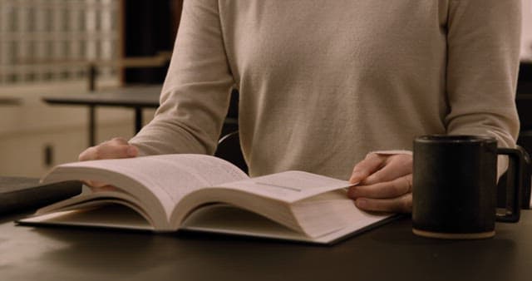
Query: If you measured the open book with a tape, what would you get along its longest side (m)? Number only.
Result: 0.4
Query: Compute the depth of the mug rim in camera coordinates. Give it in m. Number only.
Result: 1.5
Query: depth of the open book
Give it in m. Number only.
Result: 1.5
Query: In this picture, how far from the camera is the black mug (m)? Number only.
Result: 1.5
